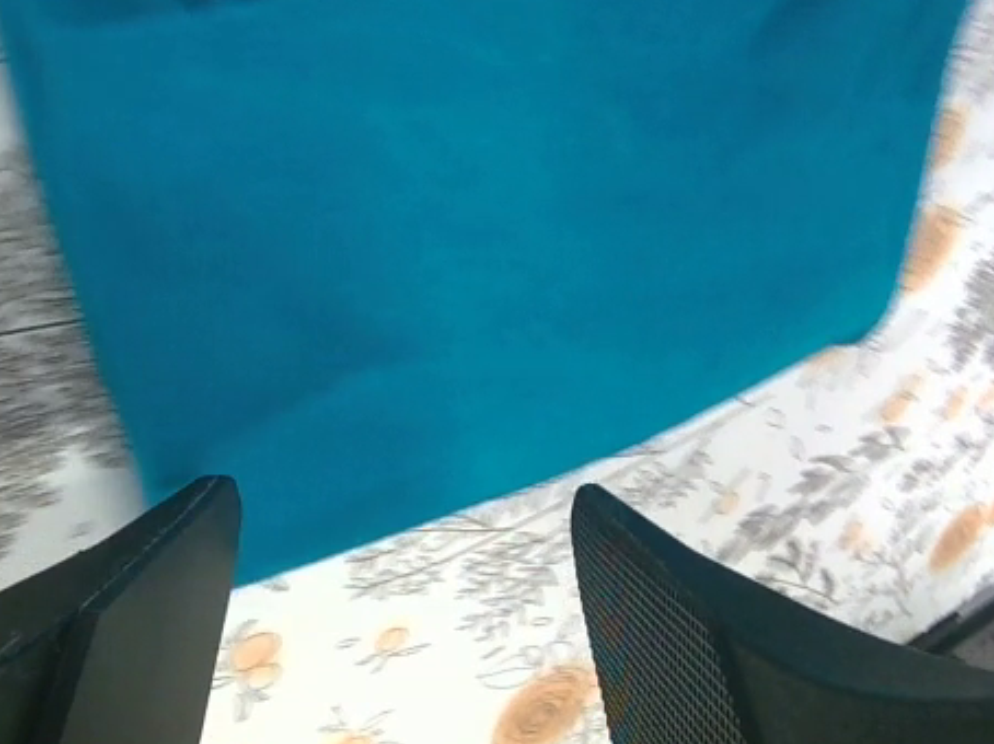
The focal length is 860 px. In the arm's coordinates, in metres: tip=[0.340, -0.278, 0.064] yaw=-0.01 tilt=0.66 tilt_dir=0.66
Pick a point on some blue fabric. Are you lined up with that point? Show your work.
Blue fabric: pixel (454, 173)
Going straight down, the gripper lands at: (314, 418)
Gap right in the picture ≈ 0.034 m
Gap up in the picture ≈ 0.045 m
Picture right, in the arm's axes = (cos(yaw), sin(yaw)) = (cos(-0.01), sin(-0.01)) = (1.000, -0.010)
Picture up, in the arm's axes = (-sin(yaw), cos(yaw)) = (0.010, 1.000)
Move = gap right × picture right + gap up × picture up = 0.034 × (1.000, -0.010) + 0.045 × (0.010, 1.000) = (0.034, 0.045) m
Goal = tip + move = (0.340, -0.278) + (0.034, 0.045) = (0.374, -0.233) m
Length of the move = √(0.034² + 0.045²) = 0.056 m
Lined up (within 0.02 m)? 0.056 ≥ 0.02, so no
